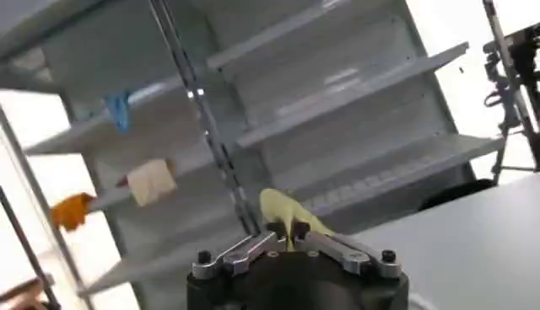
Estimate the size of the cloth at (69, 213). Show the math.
Actual size ~ 18.2 cm
Edge pixels: (54, 223), (90, 201)
Apparent size = sqrt((90 - 54)**2 + (223 - 201)**2) = 42 px
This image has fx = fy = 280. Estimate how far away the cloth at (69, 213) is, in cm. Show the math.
Distance = focal length * actual size / apparent size = 280 * 18.2 / 42 = 121.3 cm
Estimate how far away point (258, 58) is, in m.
1.281
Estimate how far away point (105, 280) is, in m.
1.288
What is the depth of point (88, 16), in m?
1.389
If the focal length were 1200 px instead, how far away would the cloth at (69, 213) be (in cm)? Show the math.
Distance = focal length * actual size / apparent size = 1200 * 18.2 / 42 = 520.0 cm
